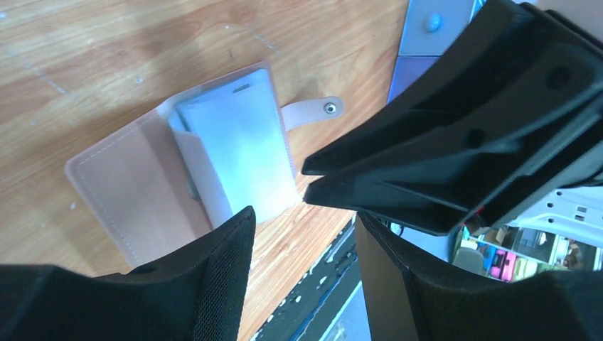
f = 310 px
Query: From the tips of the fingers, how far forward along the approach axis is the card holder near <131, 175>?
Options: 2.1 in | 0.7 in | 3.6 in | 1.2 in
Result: 1.2 in
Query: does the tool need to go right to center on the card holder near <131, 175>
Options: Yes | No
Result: No
